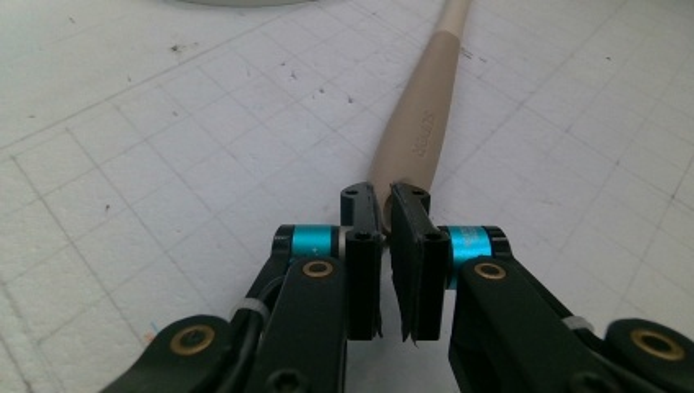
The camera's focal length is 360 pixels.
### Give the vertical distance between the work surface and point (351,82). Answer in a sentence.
Relative to the work surface, the height of point (351,82) is 0.0 centimetres.

